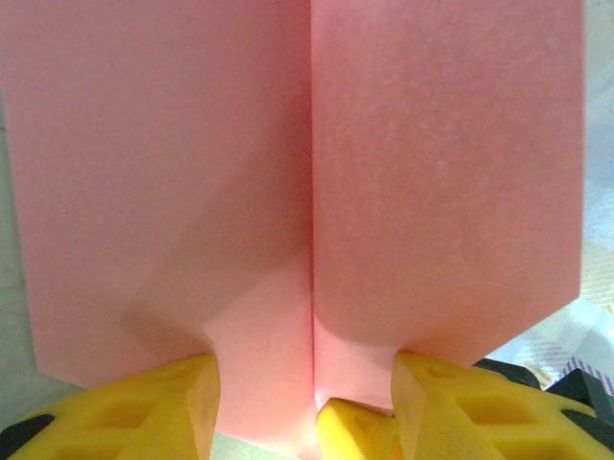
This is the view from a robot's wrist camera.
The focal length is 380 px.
Q1. Required end-effector translation to the pink paper at 448,124? Give it in inches.
A1. Right by 1.1 inches / up by 2.3 inches / forward by 0.2 inches.

